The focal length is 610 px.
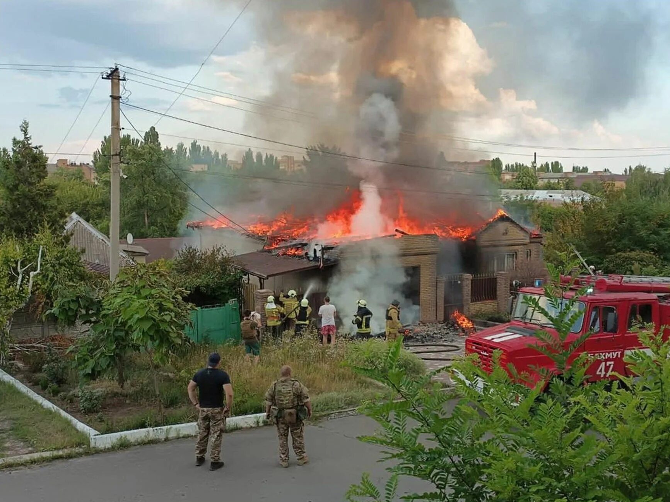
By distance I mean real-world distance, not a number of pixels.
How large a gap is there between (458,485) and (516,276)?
20272 millimetres

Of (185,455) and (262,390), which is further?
(262,390)

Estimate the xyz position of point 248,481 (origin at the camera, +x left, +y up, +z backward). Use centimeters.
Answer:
(102, -273, -722)

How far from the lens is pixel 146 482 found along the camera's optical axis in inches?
284

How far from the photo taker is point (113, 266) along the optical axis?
1389 centimetres

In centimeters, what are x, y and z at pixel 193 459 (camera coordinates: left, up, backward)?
(185, -272, -799)

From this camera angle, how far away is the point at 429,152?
2566 cm

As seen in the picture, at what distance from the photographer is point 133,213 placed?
147 feet

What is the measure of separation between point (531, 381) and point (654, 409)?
32.7 inches

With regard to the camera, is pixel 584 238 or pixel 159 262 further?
pixel 584 238

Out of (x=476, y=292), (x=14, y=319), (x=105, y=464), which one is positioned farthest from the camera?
(x=476, y=292)

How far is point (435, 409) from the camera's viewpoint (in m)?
2.55

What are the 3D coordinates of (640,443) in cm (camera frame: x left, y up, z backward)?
(-123, -77, -241)

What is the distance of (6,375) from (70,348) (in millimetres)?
2899

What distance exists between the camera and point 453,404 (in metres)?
3.54

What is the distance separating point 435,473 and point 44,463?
689 centimetres

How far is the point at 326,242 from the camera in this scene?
18152mm

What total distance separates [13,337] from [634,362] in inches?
621

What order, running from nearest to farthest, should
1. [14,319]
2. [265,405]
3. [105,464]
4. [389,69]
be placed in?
[105,464] < [265,405] < [14,319] < [389,69]

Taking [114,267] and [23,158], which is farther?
[23,158]

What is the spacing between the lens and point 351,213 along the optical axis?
23.3m

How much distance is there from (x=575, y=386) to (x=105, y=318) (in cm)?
907

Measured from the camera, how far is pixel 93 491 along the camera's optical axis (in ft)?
22.7
